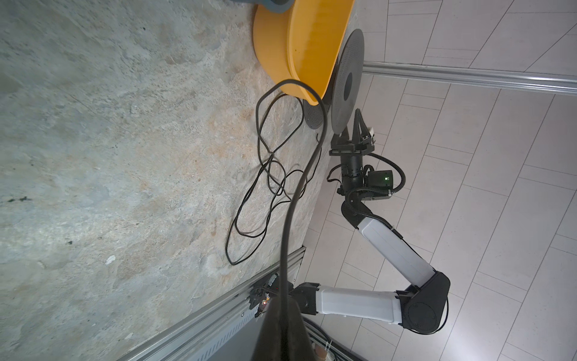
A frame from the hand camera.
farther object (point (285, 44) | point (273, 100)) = point (273, 100)
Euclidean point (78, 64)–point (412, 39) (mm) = 818
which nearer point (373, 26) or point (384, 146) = point (373, 26)
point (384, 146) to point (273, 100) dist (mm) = 604
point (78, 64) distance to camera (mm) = 139
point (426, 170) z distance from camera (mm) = 721
